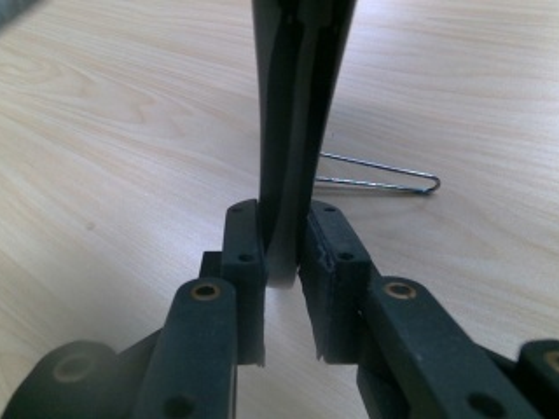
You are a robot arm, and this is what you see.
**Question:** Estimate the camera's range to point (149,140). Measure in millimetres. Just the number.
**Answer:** 265

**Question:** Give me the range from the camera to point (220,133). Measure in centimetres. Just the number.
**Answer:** 25.8

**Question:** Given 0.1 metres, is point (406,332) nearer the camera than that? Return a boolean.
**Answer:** True

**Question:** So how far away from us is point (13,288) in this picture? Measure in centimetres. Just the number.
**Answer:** 20.7

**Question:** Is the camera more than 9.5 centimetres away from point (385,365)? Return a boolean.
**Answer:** False

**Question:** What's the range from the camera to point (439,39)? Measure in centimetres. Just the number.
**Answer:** 28.4

